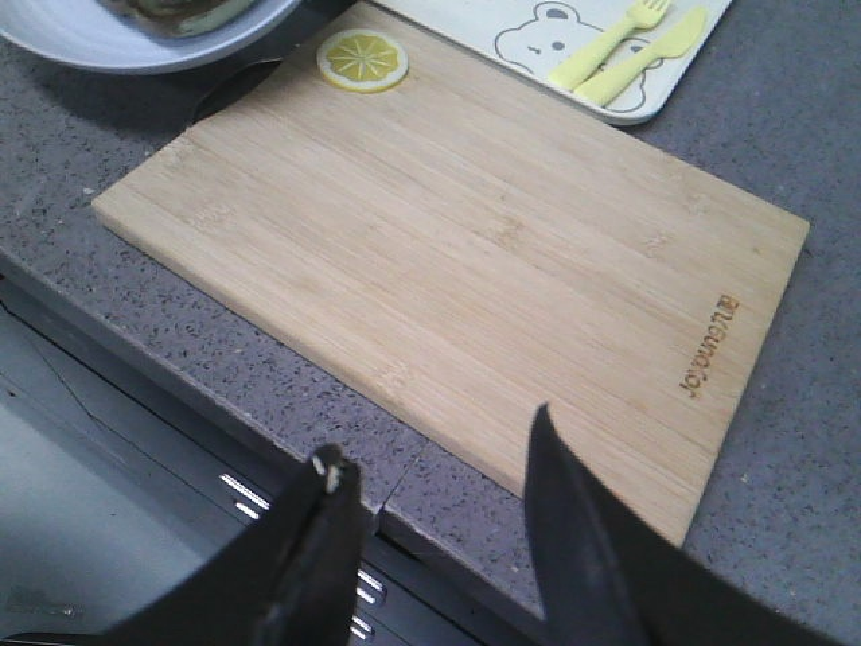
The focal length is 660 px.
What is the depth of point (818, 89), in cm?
50.1
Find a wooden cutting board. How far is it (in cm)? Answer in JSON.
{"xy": [476, 252], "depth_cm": 35.7}
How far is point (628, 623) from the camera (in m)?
0.06
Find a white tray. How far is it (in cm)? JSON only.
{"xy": [525, 34], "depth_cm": 49.0}
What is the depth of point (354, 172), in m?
0.38
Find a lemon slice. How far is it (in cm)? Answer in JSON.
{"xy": [357, 59], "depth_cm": 42.7}
